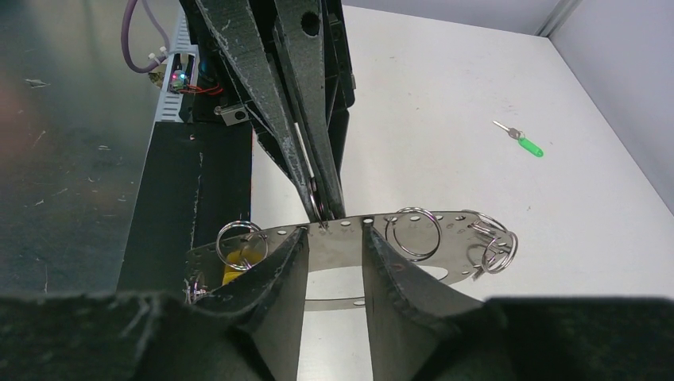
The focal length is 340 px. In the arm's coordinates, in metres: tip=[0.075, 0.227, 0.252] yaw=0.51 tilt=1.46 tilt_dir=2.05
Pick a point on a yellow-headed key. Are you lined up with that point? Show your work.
Yellow-headed key: at (231, 266)
Going straight down, the gripper lands at: (334, 234)
Error right in the image ≈ -0.043 m
Error up in the image ≈ -0.009 m
Image right, in the arm's axes = (cos(yaw), sin(yaw)) = (cos(0.51), sin(0.51)) = (0.873, 0.488)
Image up, in the arm's axes = (-sin(yaw), cos(yaw)) = (-0.488, 0.873)
Move = error right × image right + error up × image up = -0.043 × (0.873, 0.488) + (-0.009) × (-0.488, 0.873) = (-0.033, -0.029) m
New position = tip + move = (0.075, 0.227) + (-0.033, -0.029) = (0.042, 0.198) m
Length of the move = √((-0.033)² + (-0.029)²) = 0.044 m
Lined up (within 0.02 m)? 0.044 ≥ 0.02, so no
